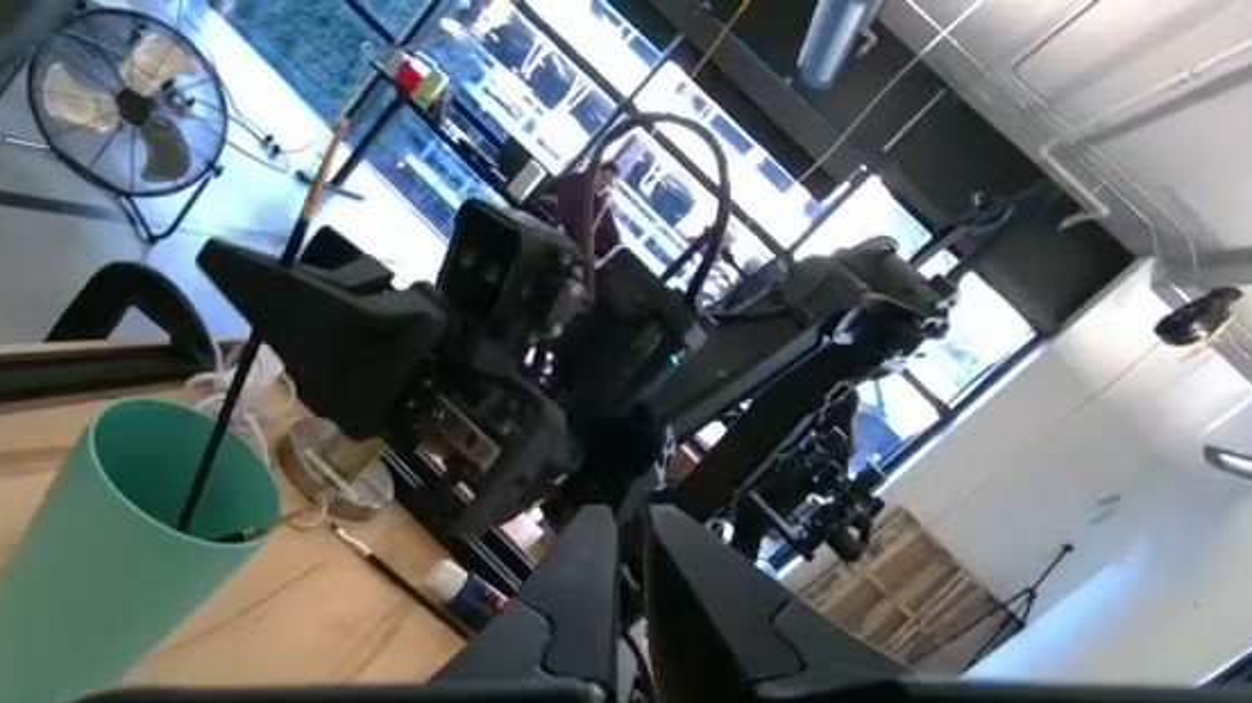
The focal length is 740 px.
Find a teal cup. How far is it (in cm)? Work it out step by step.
Position in the image: (107, 577)
Endpoints: (28, 531), (174, 628)
Span in the image = √((174 − 28)² + (628 − 531)²) = 175 px
Real span ≈ 6.1 cm
Depth = focal length × real span / span in the image = 740 × 6.1 / 175 = 25.8 cm
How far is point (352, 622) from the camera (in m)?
0.48
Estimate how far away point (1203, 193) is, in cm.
323.6
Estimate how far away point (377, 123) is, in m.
3.92
